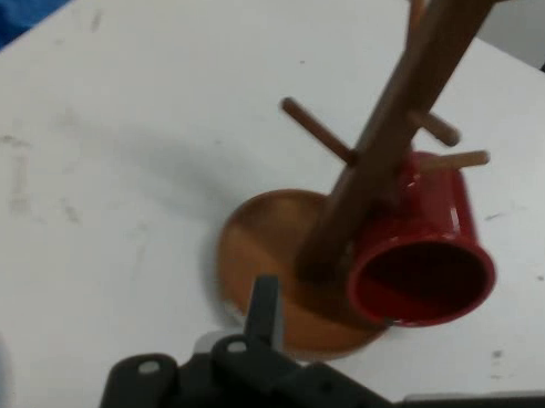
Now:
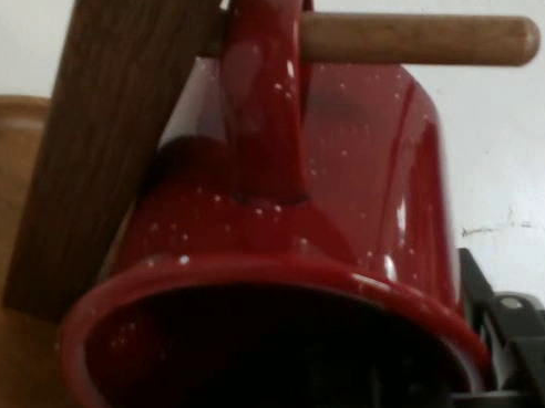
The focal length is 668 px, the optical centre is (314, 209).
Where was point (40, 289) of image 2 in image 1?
[323, 264]
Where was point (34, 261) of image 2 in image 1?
[325, 252]
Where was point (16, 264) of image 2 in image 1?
[316, 255]
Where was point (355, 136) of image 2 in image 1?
[439, 190]
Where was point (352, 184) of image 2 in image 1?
[443, 206]
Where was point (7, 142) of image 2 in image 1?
[281, 210]
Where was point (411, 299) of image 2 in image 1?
[468, 238]
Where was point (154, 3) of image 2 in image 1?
[384, 167]
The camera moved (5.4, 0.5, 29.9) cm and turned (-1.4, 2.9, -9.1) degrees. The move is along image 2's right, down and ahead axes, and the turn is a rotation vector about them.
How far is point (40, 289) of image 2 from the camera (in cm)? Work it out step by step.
Same point in image 1: (323, 264)
Lens distortion: small
With the camera's turn undone = (323, 264) rotated by (1.4, -2.9, 9.1) degrees = (282, 246)
Parallax in x = 282 - 40 = 242 px
Pixels from centre = 282 - 314 = -32 px
Depth = (focal length × move right - pixels from centre × move ahead) / parallax = (668 × 5.4 - (-32) × 29.9) / 242 = (3607.2 - (-956.8)) / 242 = 4564 / 242 = 18.9 cm
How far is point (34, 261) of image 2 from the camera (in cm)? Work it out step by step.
Same point in image 1: (325, 252)
Lens distortion: small
With the camera's turn undone = (325, 252) rotated by (1.4, -2.9, 9.1) degrees = (286, 234)
Parallax in x = 286 - 34 = 252 px
Pixels from centre = 286 - 314 = -28 px
Depth = (focal length × move right - pixels from centre × move ahead) / parallax = (668 × 5.4 - (-28) × 29.9) / 252 = (3607.2 - (-837.2)) / 252 = 4444.4 / 252 = 17.6 cm
